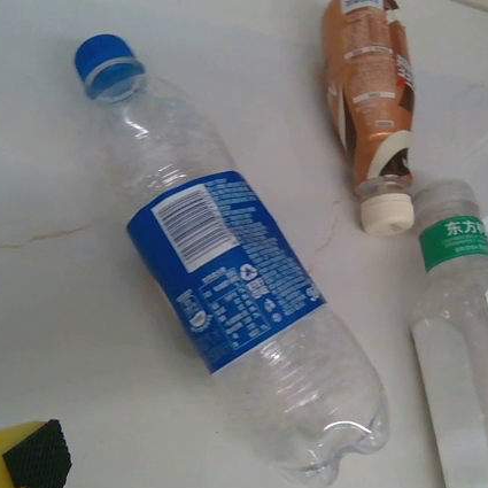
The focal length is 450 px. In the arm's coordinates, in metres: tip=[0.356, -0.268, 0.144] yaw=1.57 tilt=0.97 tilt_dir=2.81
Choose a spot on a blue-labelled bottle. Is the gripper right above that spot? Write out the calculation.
Blue-labelled bottle: at (302, 387)
Where the gripper would land: (165, 469)
Gap right in the image: about 0.043 m
Gap up in the image: about 0.030 m
Image right, in the arm's axes = (cos(yaw), sin(yaw)) = (cos(1.57), sin(1.57)) = (0.001, 1.000)
Image up, in the arm's axes = (-sin(yaw), cos(yaw)) = (-1.000, 0.001)
Move = gap right * image right + gap up * image up = 0.043 * (0.001, 1.000) + 0.030 * (-1.000, 0.001) = (-0.030, 0.043) m
Goal = tip + move = (0.356, -0.268) + (-0.030, 0.043) = (0.326, -0.225) m
Distance to move = sqrt((-0.030)^2 + 0.043^2) = 0.052 m
Lined up (within 0.02 m)? 0.052 >= 0.02, so no
